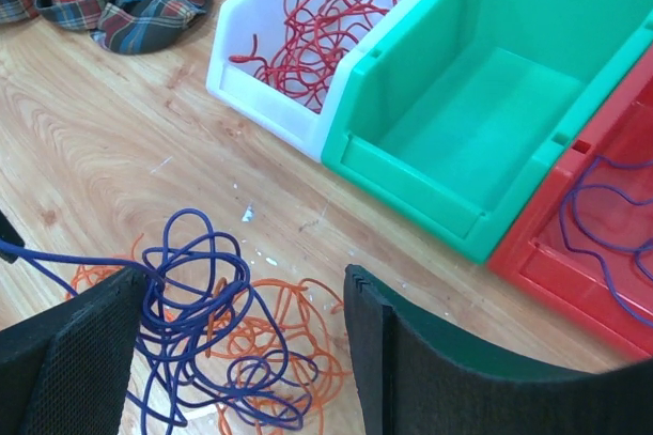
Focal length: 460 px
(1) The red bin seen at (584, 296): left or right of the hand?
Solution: right
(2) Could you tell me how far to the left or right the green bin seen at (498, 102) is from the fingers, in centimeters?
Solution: 17.5 cm right
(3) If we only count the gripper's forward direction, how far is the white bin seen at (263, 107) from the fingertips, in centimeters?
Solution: 19.5 cm
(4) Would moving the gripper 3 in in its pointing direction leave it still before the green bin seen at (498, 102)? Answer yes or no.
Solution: yes
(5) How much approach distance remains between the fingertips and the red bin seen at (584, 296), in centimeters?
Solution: 3.5 cm
